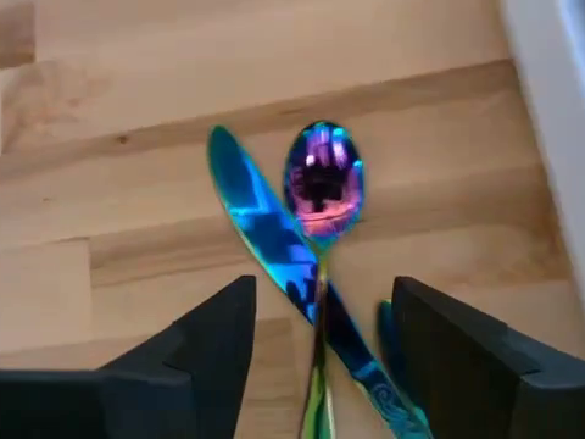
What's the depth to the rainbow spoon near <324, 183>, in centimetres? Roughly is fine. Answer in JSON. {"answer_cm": 15}
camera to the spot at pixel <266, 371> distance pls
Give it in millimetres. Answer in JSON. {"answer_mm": 148}
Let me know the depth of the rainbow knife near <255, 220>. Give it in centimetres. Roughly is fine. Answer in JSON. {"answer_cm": 16}
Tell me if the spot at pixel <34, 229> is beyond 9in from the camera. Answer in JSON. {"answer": false}
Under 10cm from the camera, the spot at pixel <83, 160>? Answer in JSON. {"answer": false}
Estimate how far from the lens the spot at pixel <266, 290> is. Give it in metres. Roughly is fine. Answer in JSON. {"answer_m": 0.15}
